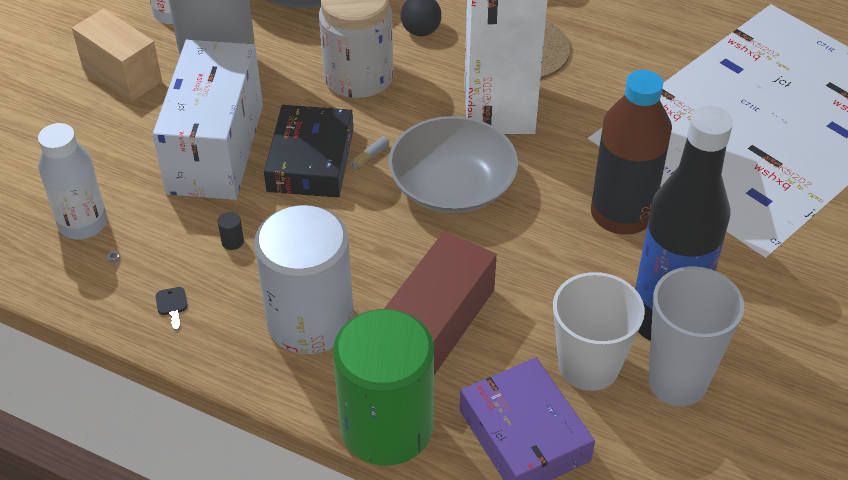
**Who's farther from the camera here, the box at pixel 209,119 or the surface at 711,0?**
the surface at 711,0

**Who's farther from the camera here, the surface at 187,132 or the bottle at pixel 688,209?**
the surface at 187,132

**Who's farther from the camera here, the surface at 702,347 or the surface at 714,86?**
the surface at 714,86

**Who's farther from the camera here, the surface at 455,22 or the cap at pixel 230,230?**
the surface at 455,22

